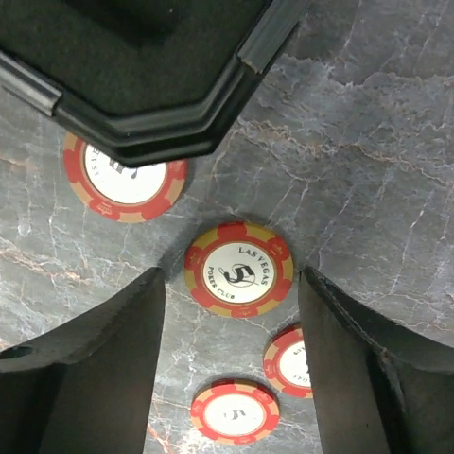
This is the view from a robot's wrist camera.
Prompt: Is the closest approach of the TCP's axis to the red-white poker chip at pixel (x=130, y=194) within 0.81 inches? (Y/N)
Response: N

